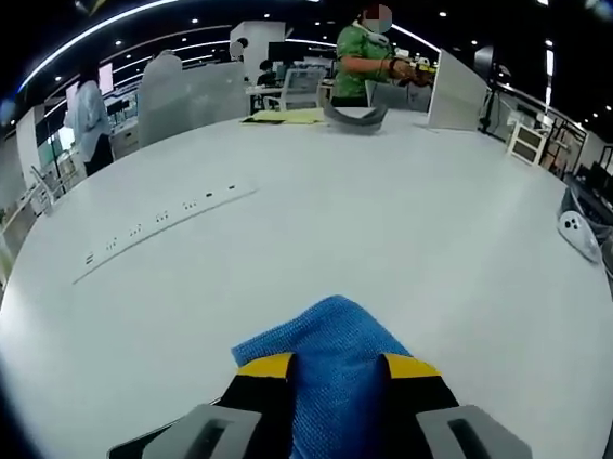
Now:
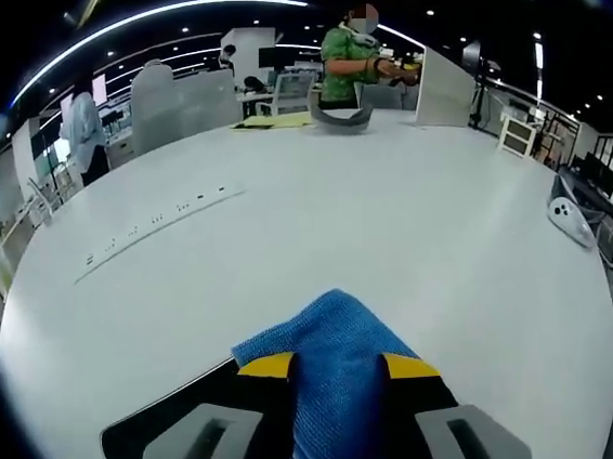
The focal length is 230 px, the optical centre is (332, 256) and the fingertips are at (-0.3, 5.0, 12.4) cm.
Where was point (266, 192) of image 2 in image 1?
[279, 193]
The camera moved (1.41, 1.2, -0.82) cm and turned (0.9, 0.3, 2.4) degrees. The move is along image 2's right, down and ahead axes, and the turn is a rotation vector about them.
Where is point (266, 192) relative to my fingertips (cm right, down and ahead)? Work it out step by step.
Same point in image 1: (279, 193)
Lens distortion: small
Corrected for the turn = (279, 193) rotated by (-0.9, -0.3, -2.4) degrees = (275, 199)
Disparity in x = 275 - 266 = 9 px, too small to triangulate
Depth ≈ 29.2 cm
Right of the camera ≈ -8.8 cm
Down from the camera ≈ -8.6 cm
Offset = (right, down, depth) - fingertips = (-8.8, -8.6, 29.2) - (-0.3, 5.0, 12.4) = (-8.5, -13.6, 16.8) cm
Between the fingers? no
